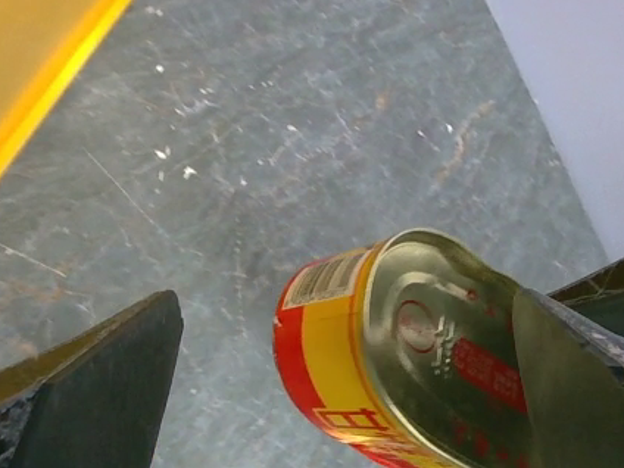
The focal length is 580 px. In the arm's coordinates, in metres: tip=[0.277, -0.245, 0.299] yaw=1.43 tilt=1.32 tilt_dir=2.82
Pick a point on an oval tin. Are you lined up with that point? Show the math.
Oval tin: pixel (418, 370)
Spot straight below the gripper: (297, 313)
Error right in the picture ≈ 0.033 m
Error up in the picture ≈ -0.015 m
Picture right, in the arm's axes = (cos(yaw), sin(yaw)) = (cos(1.43), sin(1.43)) = (0.140, 0.990)
Picture up, in the arm's axes = (-sin(yaw), cos(yaw)) = (-0.990, 0.140)
Move = error right × picture right + error up × picture up = 0.033 × (0.140, 0.990) + (-0.015) × (-0.990, 0.140) = (0.019, 0.031) m
Goal = tip + move = (0.277, -0.245) + (0.019, 0.031) = (0.296, -0.214) m
Length of the move = √(0.019² + 0.031²) = 0.036 m
Lined up (within 0.02 m)? 0.036 ≥ 0.02, so no
